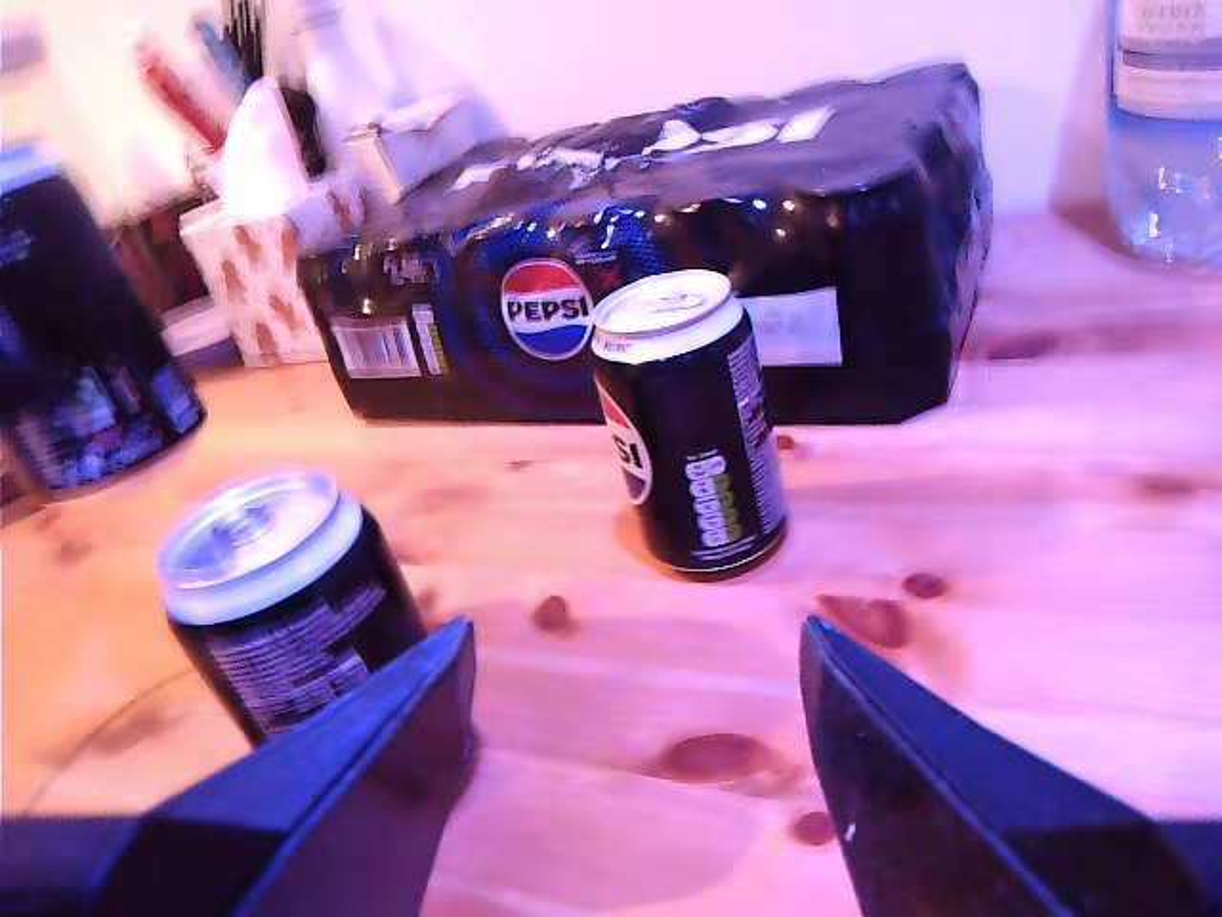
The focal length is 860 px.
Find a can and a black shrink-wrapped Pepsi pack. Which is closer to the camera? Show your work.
Can: pixel (676, 362), depth ≈ 31.1 cm
Black shrink-wrapped Pepsi pack: pixel (837, 199), depth ≈ 38.8 cm
Depths: 31.1 < 38.8
Closer to the camera: can
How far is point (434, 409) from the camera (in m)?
0.559
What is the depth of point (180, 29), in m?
0.735
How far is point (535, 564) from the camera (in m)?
0.409
